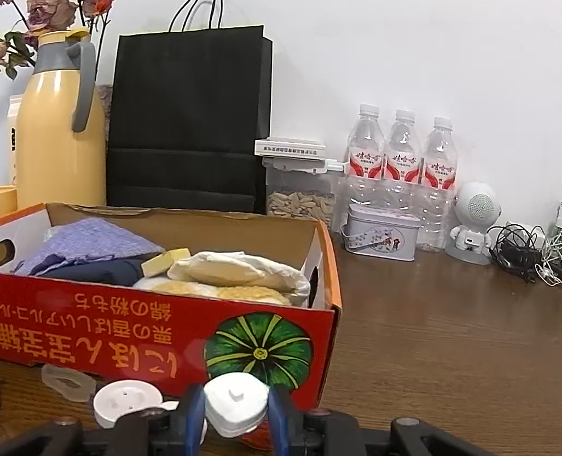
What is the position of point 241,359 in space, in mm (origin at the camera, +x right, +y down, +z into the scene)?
(-21, 71, 210)

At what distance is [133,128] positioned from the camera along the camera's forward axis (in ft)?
2.027

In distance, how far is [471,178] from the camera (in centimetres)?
67.3

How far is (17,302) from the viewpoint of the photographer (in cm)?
21.0

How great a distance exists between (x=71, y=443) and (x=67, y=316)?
6.46 inches

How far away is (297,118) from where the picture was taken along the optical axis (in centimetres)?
69.3

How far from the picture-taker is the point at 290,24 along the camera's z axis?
0.655 m

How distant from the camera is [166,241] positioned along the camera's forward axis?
43.4 cm

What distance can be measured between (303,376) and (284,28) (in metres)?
0.624

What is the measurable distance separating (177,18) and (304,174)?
394mm

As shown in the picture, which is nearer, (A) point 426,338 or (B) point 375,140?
(A) point 426,338

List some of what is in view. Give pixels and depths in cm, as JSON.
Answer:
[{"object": "round white cap", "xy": [127, 398], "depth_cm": 20.2}]

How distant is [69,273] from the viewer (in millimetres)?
268

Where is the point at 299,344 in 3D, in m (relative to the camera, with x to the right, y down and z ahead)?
(0.010, 0.060, 0.206)

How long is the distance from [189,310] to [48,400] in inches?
4.22

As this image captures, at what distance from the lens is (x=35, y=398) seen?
19.7 cm

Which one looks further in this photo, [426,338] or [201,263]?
[426,338]

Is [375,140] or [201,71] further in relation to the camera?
[375,140]
